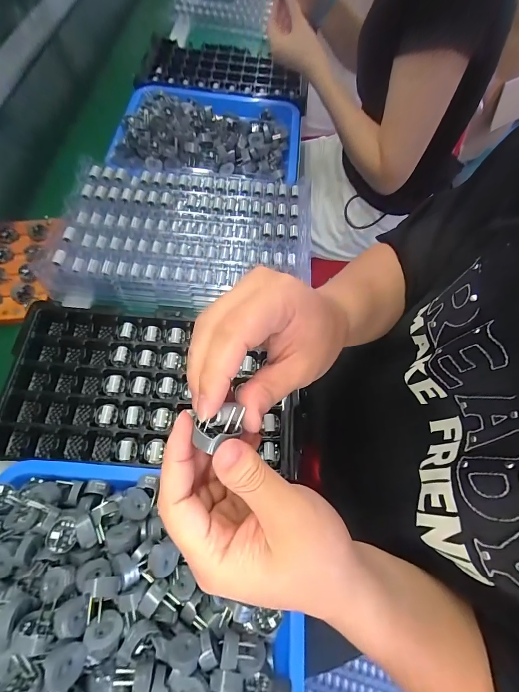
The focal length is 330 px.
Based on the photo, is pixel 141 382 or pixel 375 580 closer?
pixel 375 580

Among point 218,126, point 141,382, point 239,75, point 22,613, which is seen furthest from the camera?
point 239,75

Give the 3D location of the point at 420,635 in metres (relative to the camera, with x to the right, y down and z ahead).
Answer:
(0.111, 0.199, 0.228)

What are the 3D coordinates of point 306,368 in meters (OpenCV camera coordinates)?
(0.030, 0.014, 0.210)

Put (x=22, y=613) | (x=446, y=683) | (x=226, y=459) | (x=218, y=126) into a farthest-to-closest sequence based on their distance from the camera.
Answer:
(x=218, y=126) → (x=22, y=613) → (x=446, y=683) → (x=226, y=459)

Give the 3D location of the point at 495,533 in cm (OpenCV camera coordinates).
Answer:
(15.6, 12.4, 21.9)

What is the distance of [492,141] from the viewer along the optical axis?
1644 millimetres

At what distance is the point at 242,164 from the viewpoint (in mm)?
567

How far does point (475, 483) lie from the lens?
236mm

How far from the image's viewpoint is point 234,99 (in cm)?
67.5

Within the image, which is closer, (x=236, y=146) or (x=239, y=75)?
(x=236, y=146)

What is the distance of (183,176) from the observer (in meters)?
0.53

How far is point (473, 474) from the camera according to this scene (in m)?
0.24

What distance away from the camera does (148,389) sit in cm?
42.1

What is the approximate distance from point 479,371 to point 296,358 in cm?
16.1

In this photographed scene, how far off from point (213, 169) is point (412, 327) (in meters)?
0.41

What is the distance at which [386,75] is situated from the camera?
64.0cm

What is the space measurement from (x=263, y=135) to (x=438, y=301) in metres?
0.47

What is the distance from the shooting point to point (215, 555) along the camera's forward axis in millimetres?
169

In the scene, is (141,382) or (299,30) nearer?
(141,382)

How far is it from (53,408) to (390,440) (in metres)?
0.40

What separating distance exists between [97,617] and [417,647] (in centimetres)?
24.9

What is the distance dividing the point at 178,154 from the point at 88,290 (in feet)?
0.93
